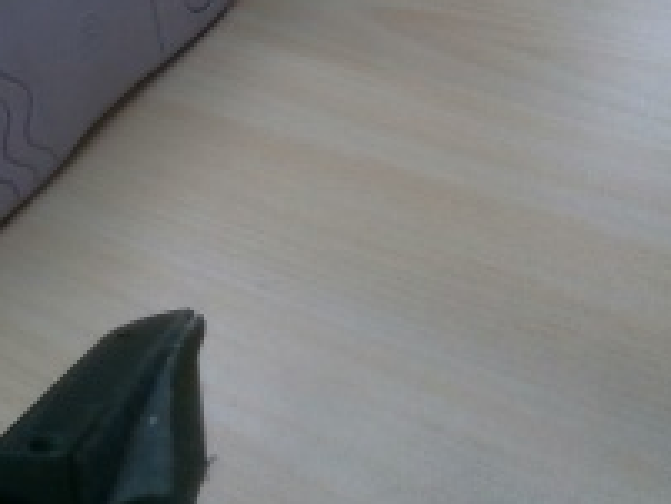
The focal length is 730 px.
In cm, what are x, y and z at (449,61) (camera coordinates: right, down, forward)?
(3.4, -5.7, 22.0)

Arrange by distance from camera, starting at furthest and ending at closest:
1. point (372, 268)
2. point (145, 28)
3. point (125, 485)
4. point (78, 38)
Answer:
point (145, 28), point (78, 38), point (372, 268), point (125, 485)

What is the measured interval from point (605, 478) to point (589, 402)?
0.054 feet

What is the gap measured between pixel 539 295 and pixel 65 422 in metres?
0.114

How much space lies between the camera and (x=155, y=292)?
17.4cm

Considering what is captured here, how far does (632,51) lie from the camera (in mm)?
213

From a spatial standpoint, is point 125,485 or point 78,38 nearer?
point 125,485

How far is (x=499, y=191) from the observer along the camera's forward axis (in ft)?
0.597

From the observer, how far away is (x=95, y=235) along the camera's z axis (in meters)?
0.189

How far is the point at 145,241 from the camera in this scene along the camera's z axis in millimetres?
185

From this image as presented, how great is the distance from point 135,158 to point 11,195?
33 mm

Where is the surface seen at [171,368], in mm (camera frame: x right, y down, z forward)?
(-19, 14, 88)

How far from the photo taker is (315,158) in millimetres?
199

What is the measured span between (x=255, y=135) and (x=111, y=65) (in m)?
0.043

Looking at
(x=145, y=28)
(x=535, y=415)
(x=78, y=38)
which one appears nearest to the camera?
(x=535, y=415)

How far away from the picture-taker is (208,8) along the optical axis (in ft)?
0.774

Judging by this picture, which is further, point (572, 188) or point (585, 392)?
point (572, 188)

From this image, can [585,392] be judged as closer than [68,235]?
Yes

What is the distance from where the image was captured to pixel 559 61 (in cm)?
21.4

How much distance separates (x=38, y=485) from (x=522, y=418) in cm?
9.9

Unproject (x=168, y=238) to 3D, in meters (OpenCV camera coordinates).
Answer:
(-0.041, -0.003, 0.185)

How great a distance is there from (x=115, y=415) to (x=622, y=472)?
99mm

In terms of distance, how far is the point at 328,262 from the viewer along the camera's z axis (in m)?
0.174
